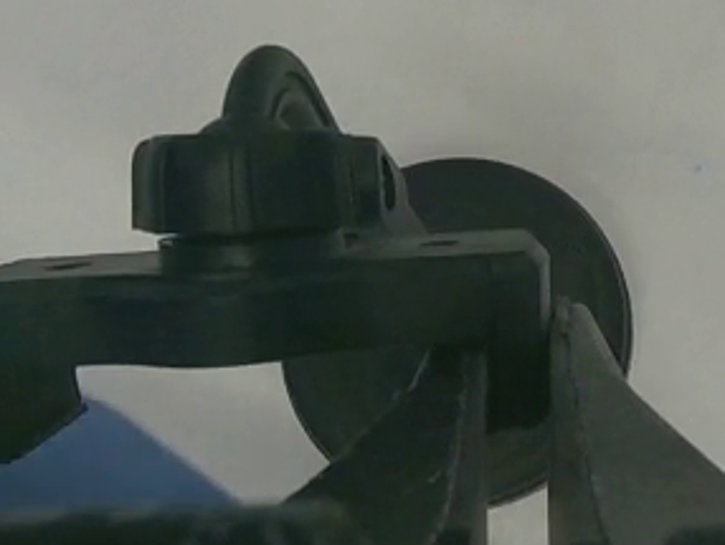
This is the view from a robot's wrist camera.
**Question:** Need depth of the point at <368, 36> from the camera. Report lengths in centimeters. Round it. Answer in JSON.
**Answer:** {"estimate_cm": 36}

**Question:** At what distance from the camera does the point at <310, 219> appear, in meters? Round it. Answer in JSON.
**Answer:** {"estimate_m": 0.13}

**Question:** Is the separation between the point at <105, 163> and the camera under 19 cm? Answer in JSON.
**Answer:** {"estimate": false}

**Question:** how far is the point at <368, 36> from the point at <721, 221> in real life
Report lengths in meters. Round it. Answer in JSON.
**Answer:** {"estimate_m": 0.14}

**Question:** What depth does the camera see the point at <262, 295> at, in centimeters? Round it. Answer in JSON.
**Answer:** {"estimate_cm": 12}

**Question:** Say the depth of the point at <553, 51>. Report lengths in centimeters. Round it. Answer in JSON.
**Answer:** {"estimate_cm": 34}

